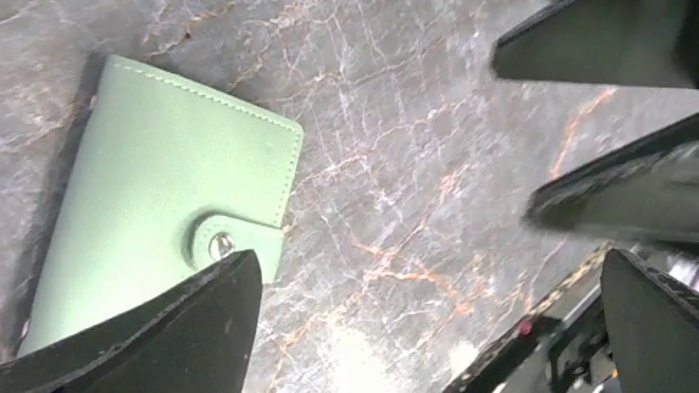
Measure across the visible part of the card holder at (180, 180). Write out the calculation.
Actual span: about 7.8 cm
Edges: (63, 203), (276, 266)
Span in the image = sqrt((276 - 63)^2 + (266 - 203)^2) = 222 px
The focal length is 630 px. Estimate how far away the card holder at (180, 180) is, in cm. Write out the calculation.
Distance from the camera = focal length * actual span / span in the image = 630 * 7.8 / 222 = 22.1 cm
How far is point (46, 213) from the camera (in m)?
0.196
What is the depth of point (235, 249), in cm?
22.8
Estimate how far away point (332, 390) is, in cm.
30.2
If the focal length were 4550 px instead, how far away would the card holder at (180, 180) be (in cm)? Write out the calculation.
Distance from the camera = focal length * actual span / span in the image = 4550 * 7.8 / 222 = 159.9 cm
